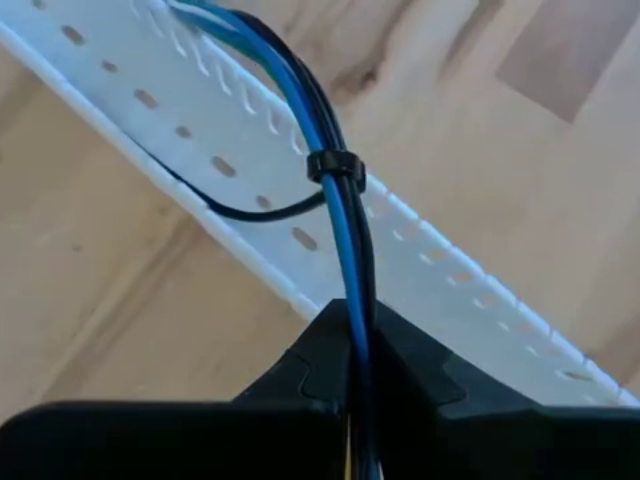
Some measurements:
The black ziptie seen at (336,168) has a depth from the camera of 86 mm.
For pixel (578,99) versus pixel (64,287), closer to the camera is pixel (64,287).
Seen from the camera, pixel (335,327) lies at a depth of 85 mm.
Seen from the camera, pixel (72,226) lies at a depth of 187 mm.
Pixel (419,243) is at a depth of 198 mm.
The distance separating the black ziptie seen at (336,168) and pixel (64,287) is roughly 154 mm.
